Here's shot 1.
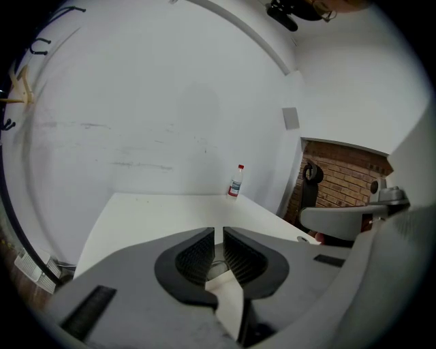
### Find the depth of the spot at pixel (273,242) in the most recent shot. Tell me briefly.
Maybe 61mm.

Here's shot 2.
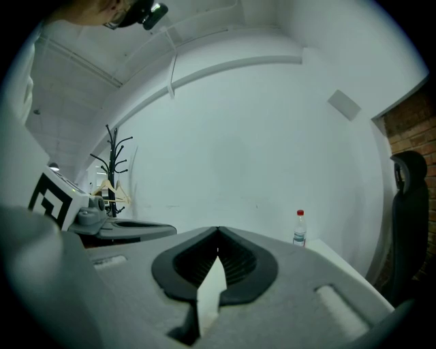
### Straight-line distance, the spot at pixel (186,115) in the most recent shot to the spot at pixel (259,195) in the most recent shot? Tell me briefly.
Roughly 787mm in a straight line.

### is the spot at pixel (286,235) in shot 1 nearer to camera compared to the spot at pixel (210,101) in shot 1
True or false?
true

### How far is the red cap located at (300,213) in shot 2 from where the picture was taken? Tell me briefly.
396mm from the camera.

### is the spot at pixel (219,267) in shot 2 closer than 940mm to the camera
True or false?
true

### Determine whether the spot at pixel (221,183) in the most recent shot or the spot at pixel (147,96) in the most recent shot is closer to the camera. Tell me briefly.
The spot at pixel (221,183) in the most recent shot is closer to the camera.

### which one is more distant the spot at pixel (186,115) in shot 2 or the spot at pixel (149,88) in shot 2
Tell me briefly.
The spot at pixel (149,88) in shot 2 is the farther one.

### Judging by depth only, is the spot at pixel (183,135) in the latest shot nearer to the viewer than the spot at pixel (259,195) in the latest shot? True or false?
false

